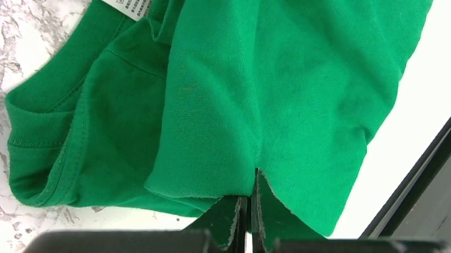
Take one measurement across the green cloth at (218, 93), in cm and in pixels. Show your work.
Actual span ≈ 24.0 cm
Endpoints: (8, 93), (396, 93)
Apparent span = 396 − 8 = 388 px
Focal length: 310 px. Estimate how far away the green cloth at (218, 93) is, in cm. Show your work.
Depth = focal length × actual span / apparent span = 310 × 24.0 / 388 = 19.2 cm
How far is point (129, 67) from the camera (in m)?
0.17
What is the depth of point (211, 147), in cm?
12.0
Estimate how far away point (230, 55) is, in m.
0.13
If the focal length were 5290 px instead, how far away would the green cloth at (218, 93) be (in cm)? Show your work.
Depth = focal length × actual span / apparent span = 5290 × 24.0 / 388 = 327.2 cm
